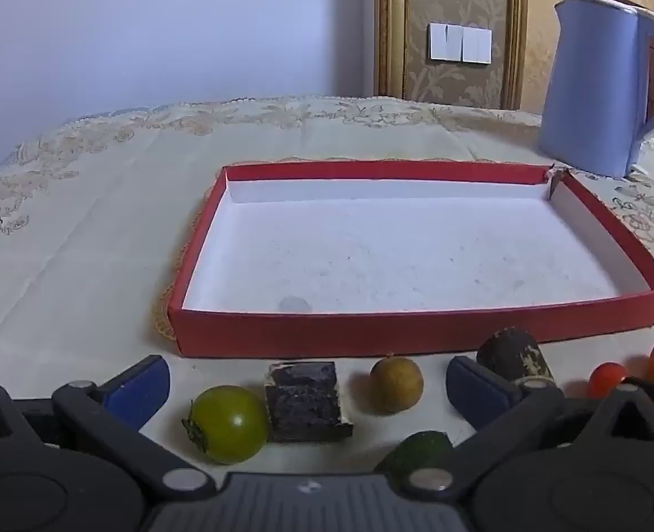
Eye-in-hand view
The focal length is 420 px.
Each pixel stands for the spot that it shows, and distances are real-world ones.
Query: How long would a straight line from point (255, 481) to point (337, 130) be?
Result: about 52 cm
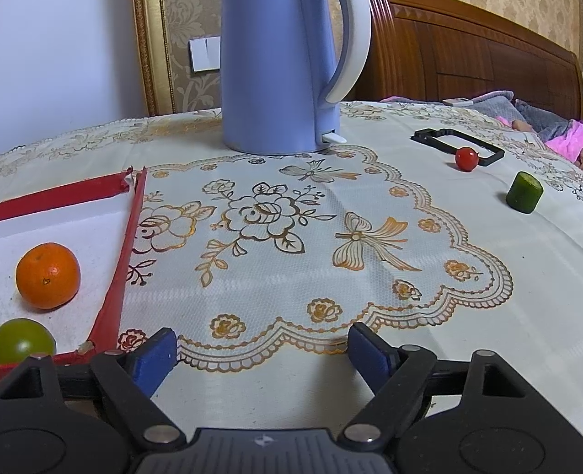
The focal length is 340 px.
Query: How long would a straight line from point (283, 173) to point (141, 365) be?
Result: about 27 cm
